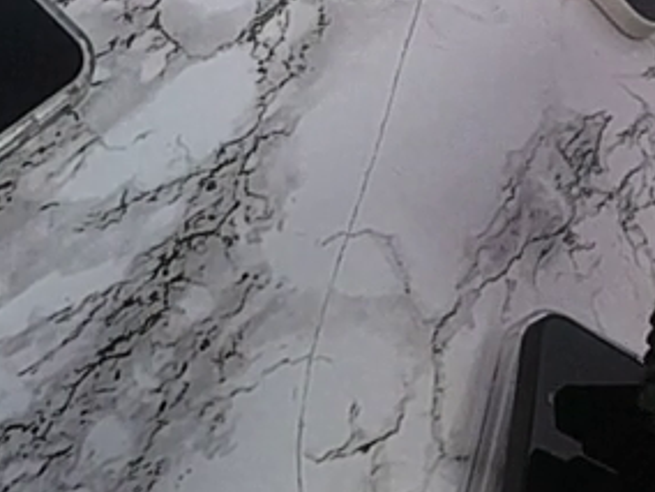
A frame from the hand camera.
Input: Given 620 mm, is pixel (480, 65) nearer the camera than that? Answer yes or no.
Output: yes
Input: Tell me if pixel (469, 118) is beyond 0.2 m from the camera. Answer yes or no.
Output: yes
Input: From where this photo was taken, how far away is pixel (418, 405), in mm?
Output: 209 mm
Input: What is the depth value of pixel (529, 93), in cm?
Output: 27.7 cm
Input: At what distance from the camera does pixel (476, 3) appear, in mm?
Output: 285 mm
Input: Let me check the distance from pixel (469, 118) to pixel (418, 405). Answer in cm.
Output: 10.2 cm
